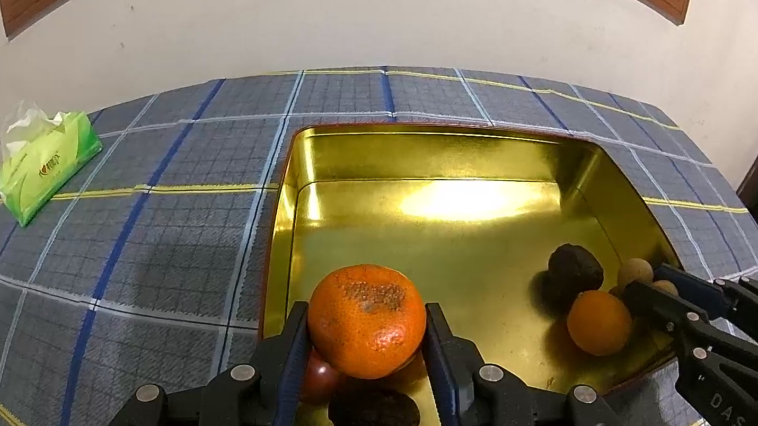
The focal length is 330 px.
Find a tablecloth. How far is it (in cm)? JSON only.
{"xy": [150, 269], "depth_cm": 18.1}
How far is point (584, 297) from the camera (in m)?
0.145
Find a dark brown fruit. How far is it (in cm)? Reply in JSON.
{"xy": [374, 411], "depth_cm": 10.7}
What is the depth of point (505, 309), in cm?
17.0
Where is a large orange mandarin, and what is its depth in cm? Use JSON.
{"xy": [366, 320], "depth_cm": 9.6}
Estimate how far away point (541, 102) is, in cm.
36.0
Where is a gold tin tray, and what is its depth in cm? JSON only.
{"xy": [443, 206], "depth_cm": 22.1}
